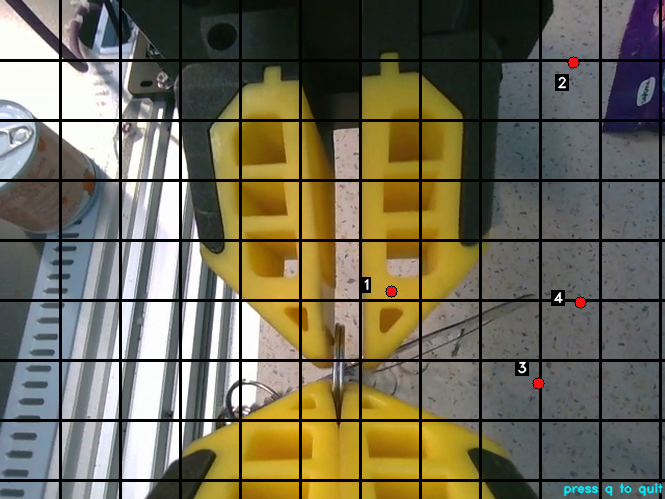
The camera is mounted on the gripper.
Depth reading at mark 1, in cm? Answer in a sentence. In camera coordinates, mark 1 has a depth of 8.5 centimetres.
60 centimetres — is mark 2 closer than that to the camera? yes
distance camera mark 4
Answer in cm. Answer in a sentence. The estimated depth of mark 4 from the camera is 26.6 centimetres.
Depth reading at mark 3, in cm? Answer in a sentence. The distance between the lens and mark 3 is 25.4 centimetres.
